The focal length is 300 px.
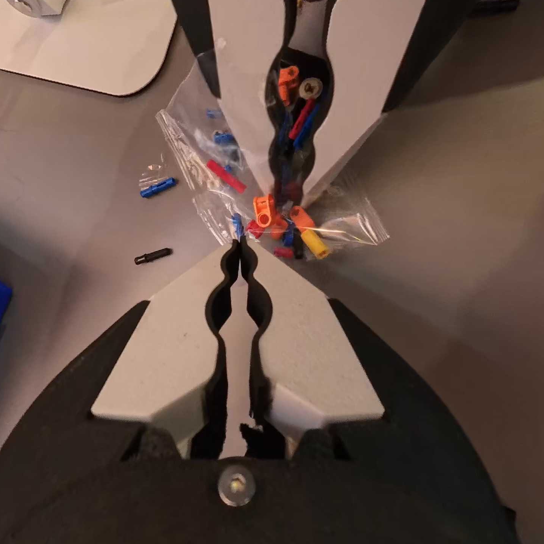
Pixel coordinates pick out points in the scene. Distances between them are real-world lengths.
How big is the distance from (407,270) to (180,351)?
0.132 meters

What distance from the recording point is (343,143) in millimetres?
124

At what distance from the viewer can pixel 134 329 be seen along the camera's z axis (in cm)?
8.0

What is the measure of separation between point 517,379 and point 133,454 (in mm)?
175

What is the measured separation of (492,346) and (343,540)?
0.149 m

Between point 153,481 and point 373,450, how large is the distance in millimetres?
40

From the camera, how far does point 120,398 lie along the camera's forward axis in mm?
63

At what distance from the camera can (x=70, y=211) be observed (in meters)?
0.201

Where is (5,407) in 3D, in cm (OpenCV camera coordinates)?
(-20.1, 10.2, 20.6)

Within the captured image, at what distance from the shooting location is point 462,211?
16.3cm

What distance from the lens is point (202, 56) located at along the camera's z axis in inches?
4.18

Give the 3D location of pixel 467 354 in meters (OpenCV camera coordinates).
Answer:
(0.094, 0.041, 0.161)

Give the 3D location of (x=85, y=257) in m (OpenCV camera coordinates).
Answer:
(-0.131, -0.010, 0.198)

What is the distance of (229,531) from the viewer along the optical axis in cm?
4.3

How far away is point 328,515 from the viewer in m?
0.047

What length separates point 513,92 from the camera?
0.161 m

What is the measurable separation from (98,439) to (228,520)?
0.030 m
